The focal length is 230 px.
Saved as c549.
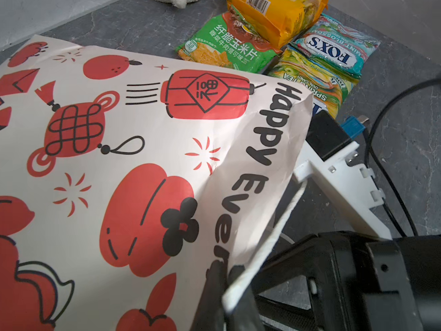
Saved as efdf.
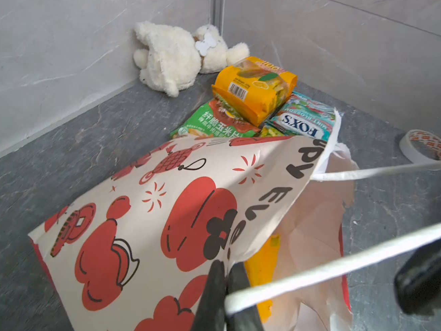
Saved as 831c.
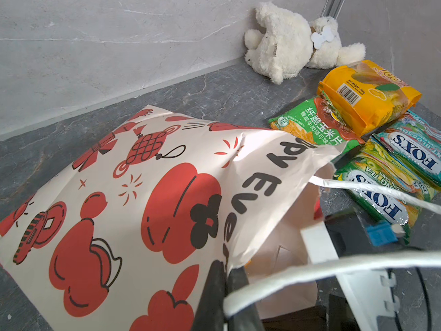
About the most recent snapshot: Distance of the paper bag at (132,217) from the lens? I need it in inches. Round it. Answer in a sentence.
It's 7 inches away.

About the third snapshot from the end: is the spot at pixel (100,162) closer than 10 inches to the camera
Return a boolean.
true

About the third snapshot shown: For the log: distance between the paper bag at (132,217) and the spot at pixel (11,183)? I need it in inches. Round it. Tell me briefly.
12 inches

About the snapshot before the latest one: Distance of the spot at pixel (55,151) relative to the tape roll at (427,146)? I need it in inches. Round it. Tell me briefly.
Around 31 inches.

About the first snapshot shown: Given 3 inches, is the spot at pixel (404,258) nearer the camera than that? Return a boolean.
false

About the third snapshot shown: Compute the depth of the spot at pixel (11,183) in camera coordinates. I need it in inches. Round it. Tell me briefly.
Looks like 14 inches.

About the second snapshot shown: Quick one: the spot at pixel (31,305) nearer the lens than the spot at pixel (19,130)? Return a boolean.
true

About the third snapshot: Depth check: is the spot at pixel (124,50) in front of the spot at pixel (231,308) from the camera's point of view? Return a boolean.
false

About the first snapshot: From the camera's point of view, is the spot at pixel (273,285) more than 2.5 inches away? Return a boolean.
true

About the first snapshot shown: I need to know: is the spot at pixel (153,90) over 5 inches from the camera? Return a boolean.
true

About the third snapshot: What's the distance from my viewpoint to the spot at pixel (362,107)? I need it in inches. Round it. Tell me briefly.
Close to 16 inches.

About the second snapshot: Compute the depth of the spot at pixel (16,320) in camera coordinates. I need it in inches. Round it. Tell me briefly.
Roughly 11 inches from the viewpoint.

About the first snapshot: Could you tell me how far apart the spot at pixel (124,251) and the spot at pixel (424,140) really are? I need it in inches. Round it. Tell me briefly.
roughly 18 inches

